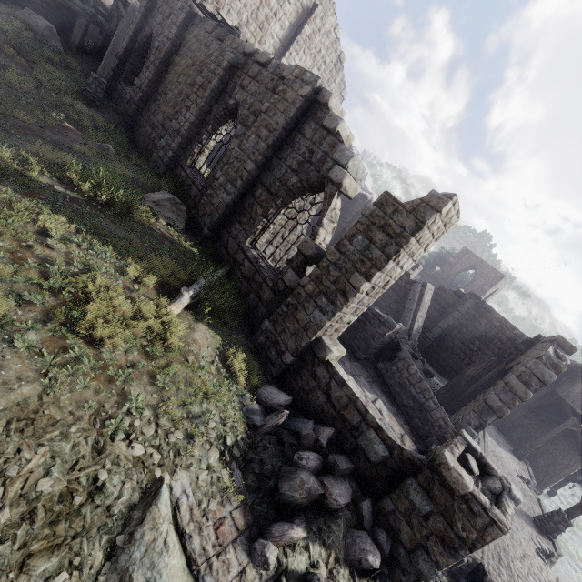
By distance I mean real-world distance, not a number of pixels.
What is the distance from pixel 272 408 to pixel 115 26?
2551cm

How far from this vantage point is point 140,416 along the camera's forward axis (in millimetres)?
4266

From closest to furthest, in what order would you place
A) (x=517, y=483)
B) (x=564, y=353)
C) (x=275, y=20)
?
1. (x=564, y=353)
2. (x=275, y=20)
3. (x=517, y=483)

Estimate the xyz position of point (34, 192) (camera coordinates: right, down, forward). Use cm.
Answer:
(-549, -211, 622)

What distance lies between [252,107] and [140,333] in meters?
8.85

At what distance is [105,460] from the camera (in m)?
3.65

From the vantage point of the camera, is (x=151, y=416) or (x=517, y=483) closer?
(x=151, y=416)

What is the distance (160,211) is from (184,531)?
835 cm

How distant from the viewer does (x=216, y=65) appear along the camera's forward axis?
36.9 ft

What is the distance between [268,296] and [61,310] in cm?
502

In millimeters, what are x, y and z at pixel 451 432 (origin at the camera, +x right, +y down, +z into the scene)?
(5373, 4734, 9742)

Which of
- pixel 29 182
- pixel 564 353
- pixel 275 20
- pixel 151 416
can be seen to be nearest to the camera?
pixel 151 416

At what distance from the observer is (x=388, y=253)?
21.2 ft

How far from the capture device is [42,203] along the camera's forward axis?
20.0 feet

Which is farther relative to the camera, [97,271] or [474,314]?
[474,314]

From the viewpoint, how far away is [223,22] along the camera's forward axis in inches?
472

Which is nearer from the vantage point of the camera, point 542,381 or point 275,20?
point 542,381

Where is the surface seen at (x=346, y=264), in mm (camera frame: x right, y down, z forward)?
(1337, -641, 6957)

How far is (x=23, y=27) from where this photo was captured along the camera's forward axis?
1363cm

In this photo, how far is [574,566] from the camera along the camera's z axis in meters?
18.5

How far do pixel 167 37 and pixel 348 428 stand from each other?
18.3m

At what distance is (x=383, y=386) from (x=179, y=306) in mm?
8609

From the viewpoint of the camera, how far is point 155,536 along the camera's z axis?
336 centimetres
